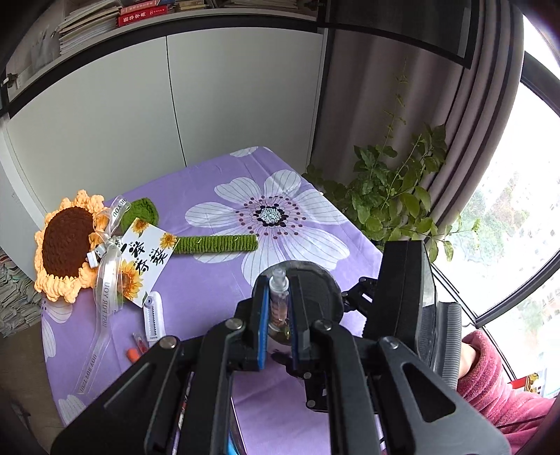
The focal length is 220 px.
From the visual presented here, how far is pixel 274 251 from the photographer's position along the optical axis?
0.988ft

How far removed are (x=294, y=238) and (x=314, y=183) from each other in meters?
0.420

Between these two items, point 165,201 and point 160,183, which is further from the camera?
point 160,183

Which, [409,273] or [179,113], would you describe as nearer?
[409,273]

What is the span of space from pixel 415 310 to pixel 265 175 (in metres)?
0.370

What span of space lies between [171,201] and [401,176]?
0.614 metres

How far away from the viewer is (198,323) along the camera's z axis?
22.4 centimetres

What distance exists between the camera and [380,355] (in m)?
0.061

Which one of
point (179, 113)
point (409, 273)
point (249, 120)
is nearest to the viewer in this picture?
point (409, 273)

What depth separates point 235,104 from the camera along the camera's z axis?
57.3 cm

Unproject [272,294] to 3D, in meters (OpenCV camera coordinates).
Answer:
(-0.005, 0.035, 0.111)

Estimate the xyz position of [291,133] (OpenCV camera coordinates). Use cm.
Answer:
(4.1, -37.1, 78.5)

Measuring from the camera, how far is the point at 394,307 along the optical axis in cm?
9.5

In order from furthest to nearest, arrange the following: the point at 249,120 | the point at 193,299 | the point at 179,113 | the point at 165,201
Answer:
the point at 249,120 → the point at 179,113 → the point at 165,201 → the point at 193,299

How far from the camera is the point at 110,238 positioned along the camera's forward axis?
0.229 meters

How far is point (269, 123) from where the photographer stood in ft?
2.278

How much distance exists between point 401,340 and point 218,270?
241mm

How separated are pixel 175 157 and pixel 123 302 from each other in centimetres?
49.8

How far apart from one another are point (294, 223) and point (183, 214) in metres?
0.185

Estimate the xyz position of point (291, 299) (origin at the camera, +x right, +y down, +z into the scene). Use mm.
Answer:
(5, 33, 98)

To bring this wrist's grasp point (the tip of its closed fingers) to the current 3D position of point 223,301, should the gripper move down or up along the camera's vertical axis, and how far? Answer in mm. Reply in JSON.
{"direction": "down", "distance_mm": 54}

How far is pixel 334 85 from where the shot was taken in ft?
2.240

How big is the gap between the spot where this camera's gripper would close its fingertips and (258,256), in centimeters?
16.6

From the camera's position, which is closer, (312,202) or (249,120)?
(312,202)

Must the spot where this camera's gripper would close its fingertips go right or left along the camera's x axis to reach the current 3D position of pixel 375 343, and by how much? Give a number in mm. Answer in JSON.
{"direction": "right", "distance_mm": 37}

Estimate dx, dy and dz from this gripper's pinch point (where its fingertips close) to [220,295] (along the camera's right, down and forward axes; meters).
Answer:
(-0.076, 0.048, 0.122)

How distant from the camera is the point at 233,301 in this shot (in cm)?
24.8
